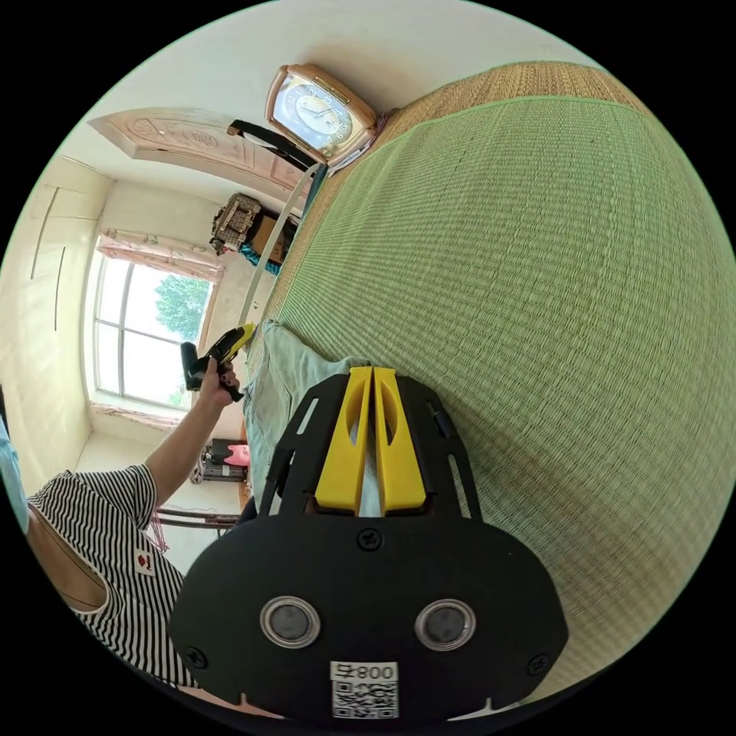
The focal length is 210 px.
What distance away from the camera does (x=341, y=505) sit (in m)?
0.06

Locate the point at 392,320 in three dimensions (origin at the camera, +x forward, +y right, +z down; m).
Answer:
(0.202, 0.021, -0.052)

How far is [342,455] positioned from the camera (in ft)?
0.24

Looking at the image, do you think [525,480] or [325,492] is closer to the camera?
[325,492]

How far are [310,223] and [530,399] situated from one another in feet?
2.54

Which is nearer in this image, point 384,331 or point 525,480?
point 525,480

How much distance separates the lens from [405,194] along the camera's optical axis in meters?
0.23

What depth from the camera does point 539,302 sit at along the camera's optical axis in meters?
0.10

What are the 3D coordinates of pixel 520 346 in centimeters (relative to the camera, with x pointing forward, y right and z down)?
(10.9, 8.9, -1.6)

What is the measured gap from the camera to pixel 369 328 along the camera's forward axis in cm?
22.9

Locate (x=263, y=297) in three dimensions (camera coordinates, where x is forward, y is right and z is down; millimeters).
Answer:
(2528, -1409, -1008)

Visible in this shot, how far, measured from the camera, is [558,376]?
0.291 feet

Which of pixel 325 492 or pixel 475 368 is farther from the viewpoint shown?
pixel 475 368

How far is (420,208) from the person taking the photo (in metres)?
0.20

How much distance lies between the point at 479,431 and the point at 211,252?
303.9cm

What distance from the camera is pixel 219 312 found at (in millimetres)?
2330

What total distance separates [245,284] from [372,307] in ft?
9.33

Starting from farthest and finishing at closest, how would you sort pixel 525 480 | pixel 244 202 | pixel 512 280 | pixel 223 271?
pixel 223 271
pixel 244 202
pixel 512 280
pixel 525 480

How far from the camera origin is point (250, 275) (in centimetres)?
230.1

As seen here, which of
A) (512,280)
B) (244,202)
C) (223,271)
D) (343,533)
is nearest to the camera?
(343,533)

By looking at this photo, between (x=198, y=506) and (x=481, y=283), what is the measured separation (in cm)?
402.6

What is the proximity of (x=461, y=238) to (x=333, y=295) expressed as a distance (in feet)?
0.70

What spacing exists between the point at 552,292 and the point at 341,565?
0.16 meters
